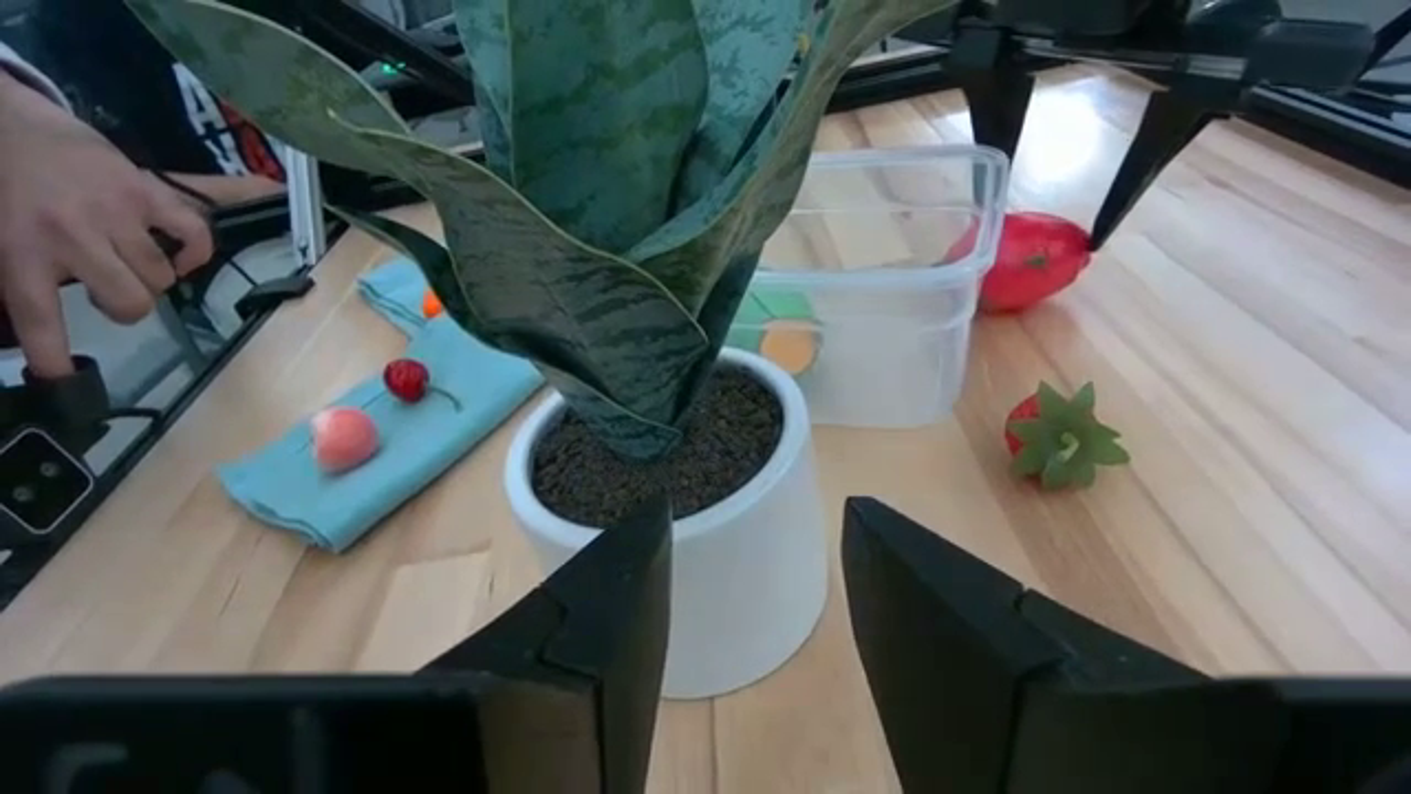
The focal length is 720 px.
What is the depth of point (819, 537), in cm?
23.7
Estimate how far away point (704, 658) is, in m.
0.213
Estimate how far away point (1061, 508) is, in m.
0.260
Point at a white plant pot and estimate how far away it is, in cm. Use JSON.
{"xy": [752, 543], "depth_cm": 19.6}
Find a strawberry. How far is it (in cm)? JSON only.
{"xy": [1061, 442], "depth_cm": 25.9}
